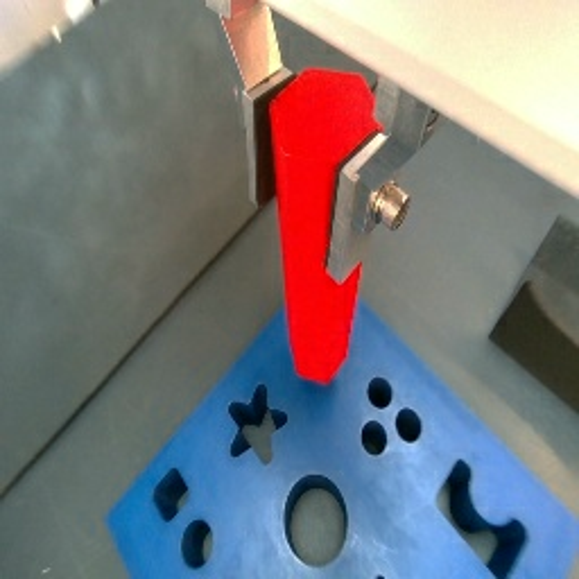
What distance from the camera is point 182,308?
37.6cm

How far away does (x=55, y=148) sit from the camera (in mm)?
313

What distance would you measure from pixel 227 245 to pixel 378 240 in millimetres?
168

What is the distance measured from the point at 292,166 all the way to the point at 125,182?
275 mm

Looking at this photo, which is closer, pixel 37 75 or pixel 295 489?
pixel 295 489

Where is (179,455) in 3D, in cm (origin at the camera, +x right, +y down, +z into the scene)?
(-7.8, 9.3, 26.7)

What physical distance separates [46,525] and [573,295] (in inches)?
19.81

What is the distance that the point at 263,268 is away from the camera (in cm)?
38.5

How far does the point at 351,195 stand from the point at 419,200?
0.321 meters

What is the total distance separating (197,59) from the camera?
1.193 feet

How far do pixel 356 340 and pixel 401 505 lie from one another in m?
0.096

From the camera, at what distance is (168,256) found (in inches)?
14.45

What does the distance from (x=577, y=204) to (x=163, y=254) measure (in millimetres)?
438

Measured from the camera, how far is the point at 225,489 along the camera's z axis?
0.254 m

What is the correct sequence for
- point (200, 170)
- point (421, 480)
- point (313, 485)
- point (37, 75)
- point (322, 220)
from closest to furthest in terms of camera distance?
1. point (322, 220)
2. point (421, 480)
3. point (313, 485)
4. point (37, 75)
5. point (200, 170)

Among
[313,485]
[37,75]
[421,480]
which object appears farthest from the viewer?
[37,75]

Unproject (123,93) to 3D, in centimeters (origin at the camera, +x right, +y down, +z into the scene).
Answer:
(-15.2, -14.2, 33.5)

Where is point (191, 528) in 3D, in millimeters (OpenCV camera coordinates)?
(-65, 126, 251)

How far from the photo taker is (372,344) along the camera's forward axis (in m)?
0.285

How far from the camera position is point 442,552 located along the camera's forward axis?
0.225 metres

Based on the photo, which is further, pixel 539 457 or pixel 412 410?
pixel 539 457

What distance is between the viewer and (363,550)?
230mm

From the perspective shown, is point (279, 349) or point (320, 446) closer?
point (320, 446)
